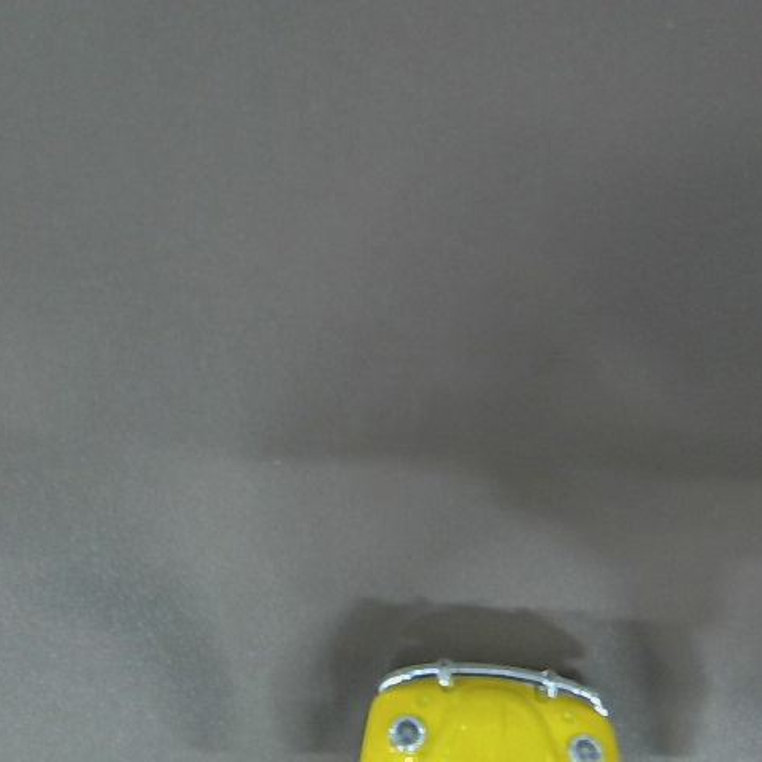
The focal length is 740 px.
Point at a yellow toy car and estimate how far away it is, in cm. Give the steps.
Position in the image: (443, 710)
Edges: (370, 711), (607, 711)
Span in the image = 607 − 370 = 237 px
True span ≈ 4.4 cm
Depth = focal length × true span ÷ span in the image = 740 × 4.4 ÷ 237 = 13.7 cm
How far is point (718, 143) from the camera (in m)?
0.124
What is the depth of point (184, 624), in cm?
14.5
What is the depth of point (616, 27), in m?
0.119
